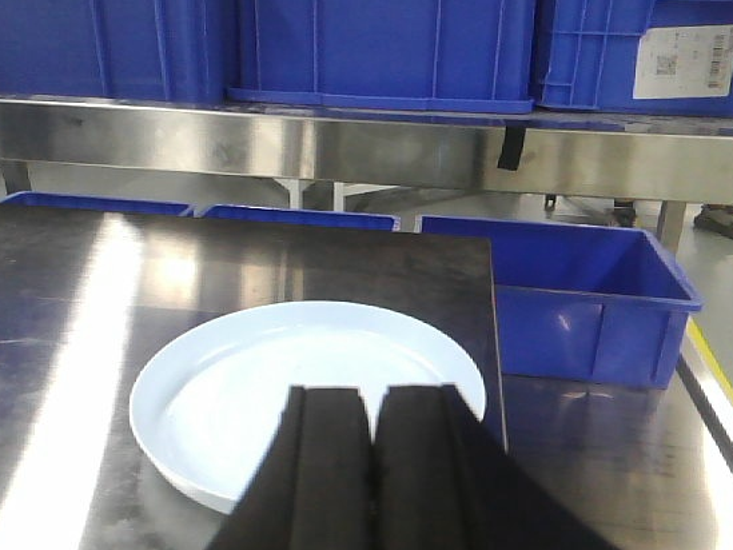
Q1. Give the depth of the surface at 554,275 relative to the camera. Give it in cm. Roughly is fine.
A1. Depth: 132cm.

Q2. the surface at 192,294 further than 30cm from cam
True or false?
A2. true

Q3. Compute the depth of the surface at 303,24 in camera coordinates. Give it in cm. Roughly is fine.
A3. Estimated at 73cm.

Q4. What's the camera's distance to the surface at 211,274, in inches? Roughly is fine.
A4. 21in.

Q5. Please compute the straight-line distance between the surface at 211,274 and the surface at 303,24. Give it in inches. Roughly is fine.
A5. Around 14in, point to point.

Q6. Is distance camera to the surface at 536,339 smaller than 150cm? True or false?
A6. true

